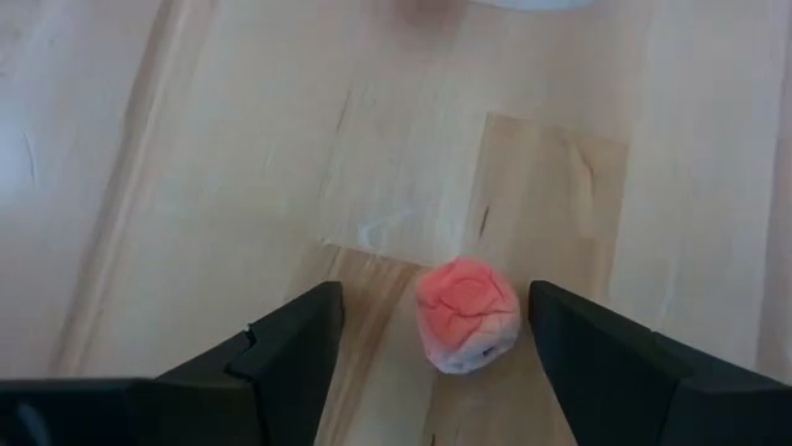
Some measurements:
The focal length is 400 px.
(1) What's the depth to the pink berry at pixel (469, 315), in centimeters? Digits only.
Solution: 9.0
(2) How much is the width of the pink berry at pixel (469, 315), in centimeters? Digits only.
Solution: 2.4
